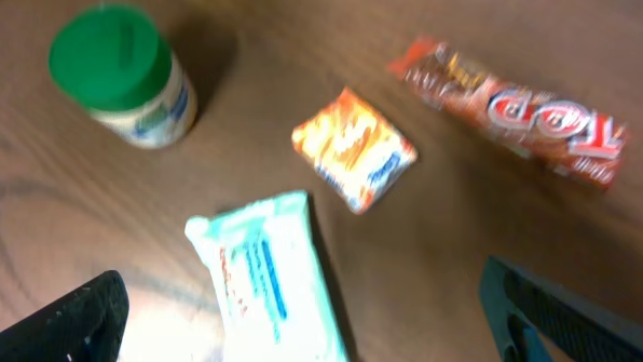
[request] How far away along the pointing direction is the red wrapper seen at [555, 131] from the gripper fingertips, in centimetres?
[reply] 15.7 cm
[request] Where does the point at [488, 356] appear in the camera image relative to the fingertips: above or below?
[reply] below
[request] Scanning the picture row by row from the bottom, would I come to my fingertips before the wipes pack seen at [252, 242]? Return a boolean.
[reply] true
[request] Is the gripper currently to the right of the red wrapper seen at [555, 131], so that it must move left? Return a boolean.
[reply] false
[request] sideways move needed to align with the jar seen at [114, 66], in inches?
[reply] left by 4.0 in
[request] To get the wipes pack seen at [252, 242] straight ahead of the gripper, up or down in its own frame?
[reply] down
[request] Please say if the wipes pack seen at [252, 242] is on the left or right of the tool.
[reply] left
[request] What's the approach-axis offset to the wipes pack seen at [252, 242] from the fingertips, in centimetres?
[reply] 10.8 cm
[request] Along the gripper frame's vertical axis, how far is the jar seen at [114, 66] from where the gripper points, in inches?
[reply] up by 1.6 in
